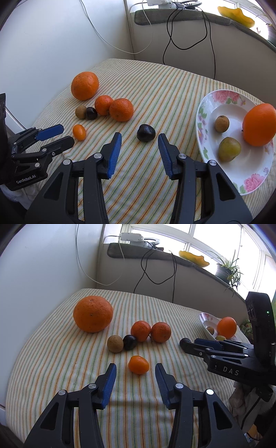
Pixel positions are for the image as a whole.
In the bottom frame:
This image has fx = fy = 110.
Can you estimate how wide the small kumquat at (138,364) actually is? About 2.8 cm.
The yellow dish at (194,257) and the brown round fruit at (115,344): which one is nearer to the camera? It looks like the brown round fruit is nearer.
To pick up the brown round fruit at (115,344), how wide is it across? About 2.4 cm across.
